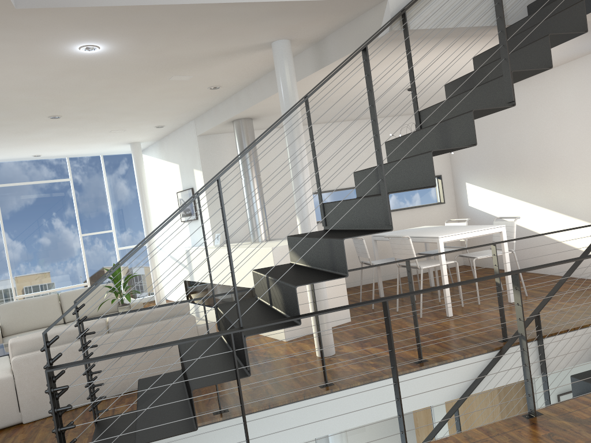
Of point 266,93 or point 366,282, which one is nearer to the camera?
point 266,93

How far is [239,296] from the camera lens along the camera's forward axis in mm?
5198

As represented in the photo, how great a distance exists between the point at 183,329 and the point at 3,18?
2.36 m

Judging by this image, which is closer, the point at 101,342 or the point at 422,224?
the point at 101,342

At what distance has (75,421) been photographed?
3307 mm

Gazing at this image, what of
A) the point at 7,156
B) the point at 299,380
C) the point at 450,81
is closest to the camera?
the point at 299,380

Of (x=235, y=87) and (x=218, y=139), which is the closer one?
(x=235, y=87)

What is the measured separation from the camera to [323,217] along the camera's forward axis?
3134 mm

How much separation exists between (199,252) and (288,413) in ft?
10.2

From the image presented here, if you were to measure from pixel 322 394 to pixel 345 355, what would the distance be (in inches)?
28.2

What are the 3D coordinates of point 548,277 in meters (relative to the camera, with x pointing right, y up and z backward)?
(2.78, -0.47, -5.62)

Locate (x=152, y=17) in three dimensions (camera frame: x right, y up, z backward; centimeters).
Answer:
(-85, 130, -304)

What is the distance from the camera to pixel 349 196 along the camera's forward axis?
692cm

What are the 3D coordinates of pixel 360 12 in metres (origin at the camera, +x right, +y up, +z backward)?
(0.44, 1.51, -3.46)

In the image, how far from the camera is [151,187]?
315 inches

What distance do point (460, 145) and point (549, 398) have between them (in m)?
2.16

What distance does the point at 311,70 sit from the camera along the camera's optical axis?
13.4 ft

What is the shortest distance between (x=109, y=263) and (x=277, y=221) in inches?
123

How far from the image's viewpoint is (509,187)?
20.3 feet

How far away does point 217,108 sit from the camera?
223 inches

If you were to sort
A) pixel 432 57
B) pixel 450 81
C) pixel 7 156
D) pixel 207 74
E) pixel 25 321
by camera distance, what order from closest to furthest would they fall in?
pixel 432 57 → pixel 207 74 → pixel 450 81 → pixel 25 321 → pixel 7 156

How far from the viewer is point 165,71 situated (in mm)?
4153

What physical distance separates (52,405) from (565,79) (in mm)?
5354
